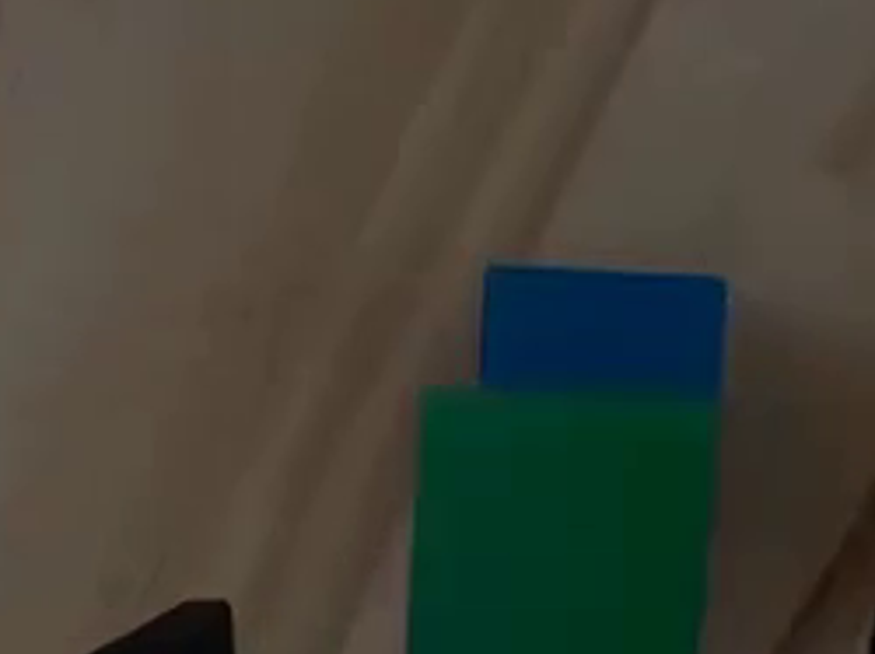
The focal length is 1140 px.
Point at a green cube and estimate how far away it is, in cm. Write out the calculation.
Pixel: (561, 554)
Opposite edges: (414, 529), (704, 551)
Apparent size = sqrt((704 - 414)^2 + (551 - 529)^2) = 291 px
True size: about 3.0 cm
Depth = focal length * true size / apparent size = 1140 * 3.0 / 291 = 11.8 cm
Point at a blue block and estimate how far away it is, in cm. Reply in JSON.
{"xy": [582, 330], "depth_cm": 14.0}
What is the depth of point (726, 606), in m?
0.17
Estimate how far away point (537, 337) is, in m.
0.14
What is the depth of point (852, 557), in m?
0.17
